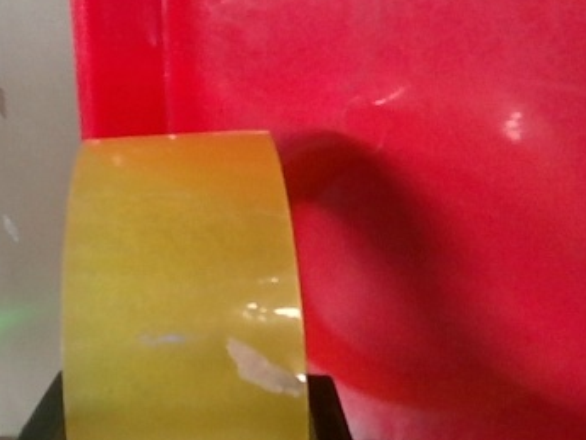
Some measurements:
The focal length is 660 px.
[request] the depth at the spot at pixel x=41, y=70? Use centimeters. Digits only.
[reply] 37.7
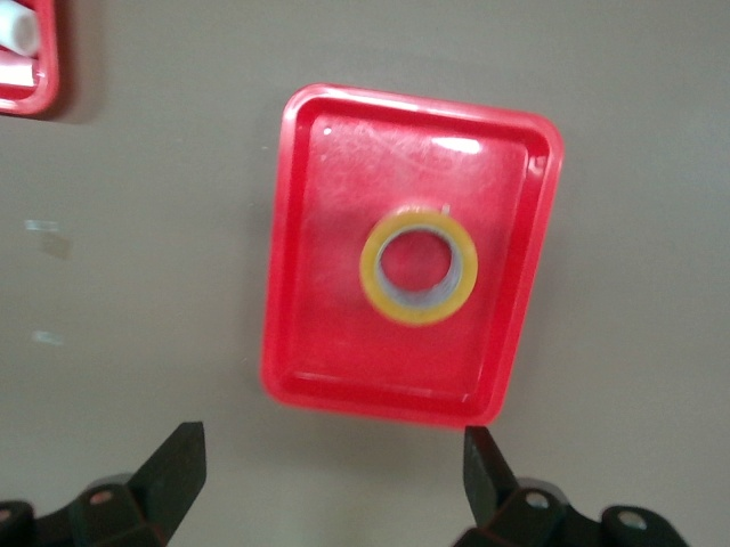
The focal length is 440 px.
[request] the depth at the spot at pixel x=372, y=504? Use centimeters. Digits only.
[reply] 54.4
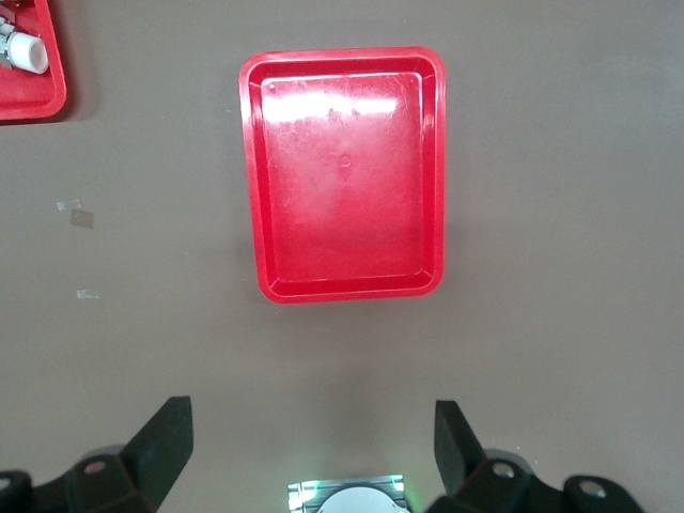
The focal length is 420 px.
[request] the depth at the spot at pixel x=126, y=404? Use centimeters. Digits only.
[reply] 64.8
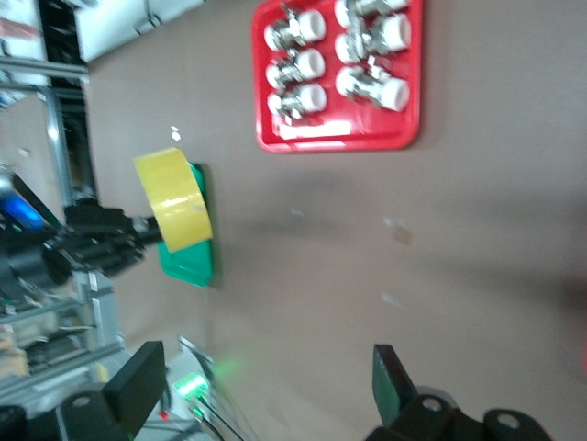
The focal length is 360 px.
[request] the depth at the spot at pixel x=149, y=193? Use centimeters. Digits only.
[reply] 41.3
